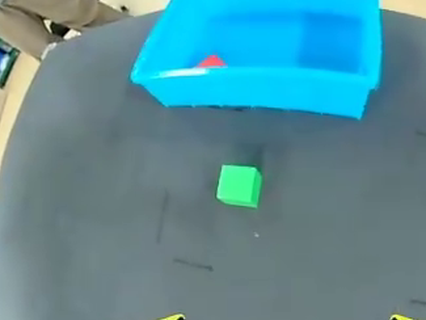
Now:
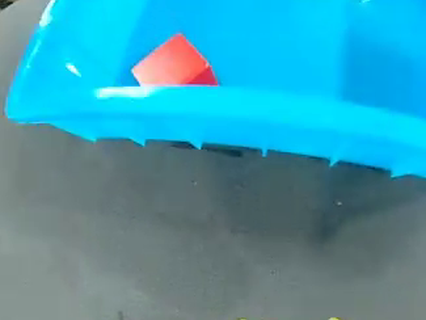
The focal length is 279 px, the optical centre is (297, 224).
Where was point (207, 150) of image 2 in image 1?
[225, 108]
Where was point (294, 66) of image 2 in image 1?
[272, 67]
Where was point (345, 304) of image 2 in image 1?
[294, 184]
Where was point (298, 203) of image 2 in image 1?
[269, 131]
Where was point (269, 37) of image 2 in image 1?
[260, 54]
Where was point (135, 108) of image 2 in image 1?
[194, 76]
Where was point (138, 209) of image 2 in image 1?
[188, 138]
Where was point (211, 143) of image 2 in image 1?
[227, 105]
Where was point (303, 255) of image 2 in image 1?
[271, 156]
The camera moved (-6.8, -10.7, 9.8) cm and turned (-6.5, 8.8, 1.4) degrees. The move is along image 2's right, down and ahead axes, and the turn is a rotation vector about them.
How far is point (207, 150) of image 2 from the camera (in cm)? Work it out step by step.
Match in image 1: (225, 108)
Lens distortion: too large to triangulate
Depth by eye: about 13.7 cm
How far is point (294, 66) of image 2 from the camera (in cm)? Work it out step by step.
Match in image 1: (272, 67)
Lens distortion: too large to triangulate
Depth by eye: about 13.6 cm
